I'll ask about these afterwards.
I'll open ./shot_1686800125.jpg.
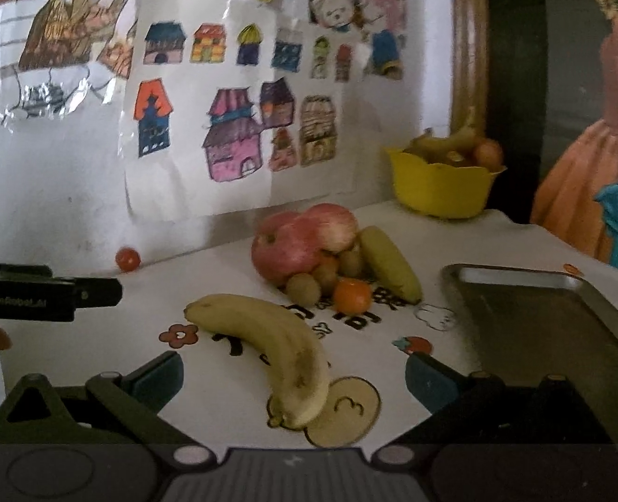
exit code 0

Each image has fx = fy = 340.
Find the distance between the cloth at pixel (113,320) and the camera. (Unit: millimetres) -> 260 mm
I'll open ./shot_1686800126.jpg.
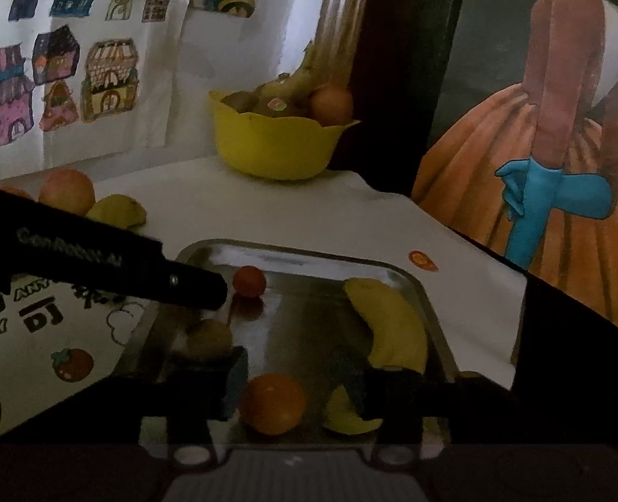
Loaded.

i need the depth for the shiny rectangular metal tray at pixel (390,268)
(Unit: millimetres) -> 307 mm
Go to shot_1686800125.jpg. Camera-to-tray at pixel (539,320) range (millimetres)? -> 286 mm
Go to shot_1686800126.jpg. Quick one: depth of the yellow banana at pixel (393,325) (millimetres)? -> 214 mm
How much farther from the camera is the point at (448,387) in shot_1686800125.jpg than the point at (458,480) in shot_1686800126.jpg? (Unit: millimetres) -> 47 mm
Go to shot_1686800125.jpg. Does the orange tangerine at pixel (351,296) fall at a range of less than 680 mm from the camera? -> Yes
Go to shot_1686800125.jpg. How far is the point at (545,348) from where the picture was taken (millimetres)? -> 245 mm
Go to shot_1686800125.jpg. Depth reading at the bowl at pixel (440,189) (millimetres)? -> 516 mm
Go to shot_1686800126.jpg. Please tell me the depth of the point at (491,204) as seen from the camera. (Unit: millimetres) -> 648 mm
